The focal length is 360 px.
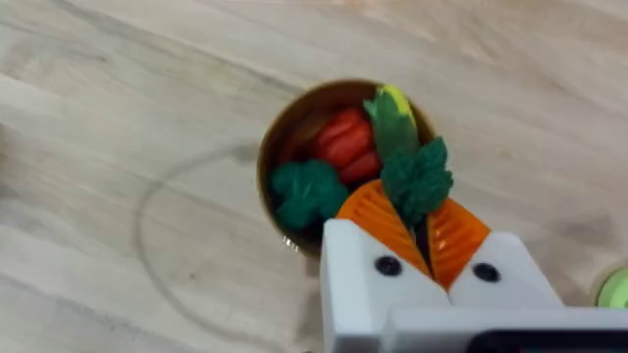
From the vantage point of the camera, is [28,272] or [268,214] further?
[28,272]

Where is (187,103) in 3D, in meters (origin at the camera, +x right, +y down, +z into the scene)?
(-0.124, -0.077, 0.360)

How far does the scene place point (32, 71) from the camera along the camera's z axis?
1.180 feet

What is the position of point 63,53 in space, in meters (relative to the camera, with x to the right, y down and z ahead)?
(-0.250, -0.128, 0.360)

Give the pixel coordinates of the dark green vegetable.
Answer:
(412,168)

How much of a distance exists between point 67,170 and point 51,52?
0.395 feet

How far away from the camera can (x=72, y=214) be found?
1.169 ft

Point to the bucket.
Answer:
[278, 147]

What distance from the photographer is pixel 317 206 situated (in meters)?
0.278

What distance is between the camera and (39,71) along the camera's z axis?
36.0 cm

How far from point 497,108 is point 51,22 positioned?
46.0 centimetres

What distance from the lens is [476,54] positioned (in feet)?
1.195

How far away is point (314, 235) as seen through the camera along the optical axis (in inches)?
11.87

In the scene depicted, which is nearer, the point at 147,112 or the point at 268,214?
the point at 268,214

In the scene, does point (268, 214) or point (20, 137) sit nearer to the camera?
point (268, 214)

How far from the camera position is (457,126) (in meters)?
0.363

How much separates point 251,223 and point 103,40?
238 millimetres

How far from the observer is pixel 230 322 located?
1.163 feet

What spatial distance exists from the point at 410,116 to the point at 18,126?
380 millimetres
